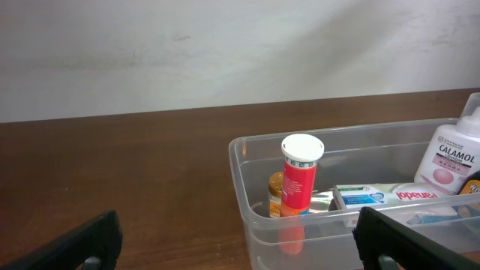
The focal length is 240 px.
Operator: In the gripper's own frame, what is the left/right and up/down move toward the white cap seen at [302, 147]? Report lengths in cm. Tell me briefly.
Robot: Go 5.2 centimeters to the right and 2.5 centimeters down.
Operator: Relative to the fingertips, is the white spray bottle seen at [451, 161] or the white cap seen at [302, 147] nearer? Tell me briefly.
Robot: It's the white cap that's closer.
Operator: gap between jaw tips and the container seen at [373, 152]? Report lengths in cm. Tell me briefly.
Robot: My estimate: 30.1 centimeters.
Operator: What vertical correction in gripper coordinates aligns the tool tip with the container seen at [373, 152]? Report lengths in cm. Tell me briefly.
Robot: Shift 9.6 centimeters down.
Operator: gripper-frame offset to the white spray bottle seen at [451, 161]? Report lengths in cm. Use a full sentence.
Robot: Move the gripper 26.6 centimeters to the right, 9.1 centimeters down and 18.9 centimeters forward.
